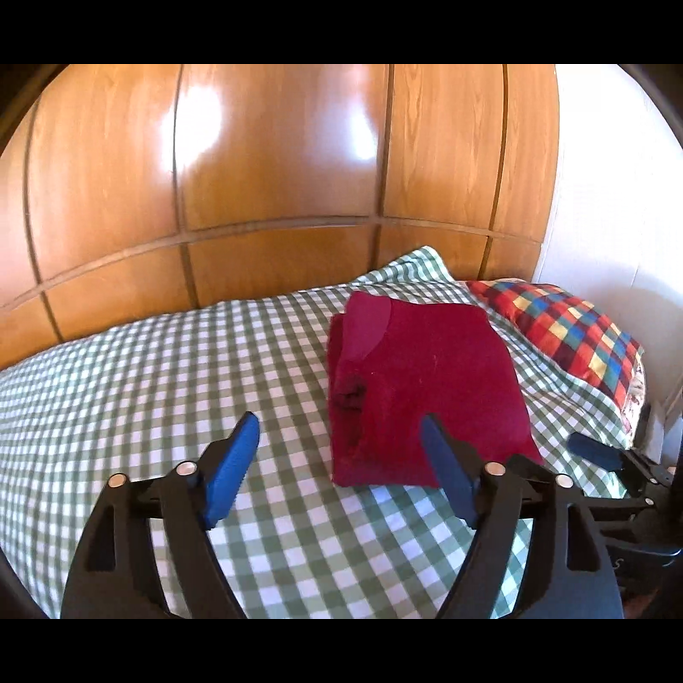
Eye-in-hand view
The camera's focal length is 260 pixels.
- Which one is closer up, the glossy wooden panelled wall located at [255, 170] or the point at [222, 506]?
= point at [222, 506]
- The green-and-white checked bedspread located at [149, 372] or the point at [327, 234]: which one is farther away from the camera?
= point at [327, 234]
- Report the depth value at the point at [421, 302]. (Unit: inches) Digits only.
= 19.9
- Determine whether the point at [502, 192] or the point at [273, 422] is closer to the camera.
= point at [273, 422]
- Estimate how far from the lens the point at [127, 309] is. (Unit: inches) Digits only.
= 16.0
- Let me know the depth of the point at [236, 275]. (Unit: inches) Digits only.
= 18.8
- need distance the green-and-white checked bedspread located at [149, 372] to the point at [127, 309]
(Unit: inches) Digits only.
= 8.9
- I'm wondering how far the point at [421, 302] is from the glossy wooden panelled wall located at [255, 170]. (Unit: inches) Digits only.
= 16.0
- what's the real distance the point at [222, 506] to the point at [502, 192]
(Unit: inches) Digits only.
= 34.6
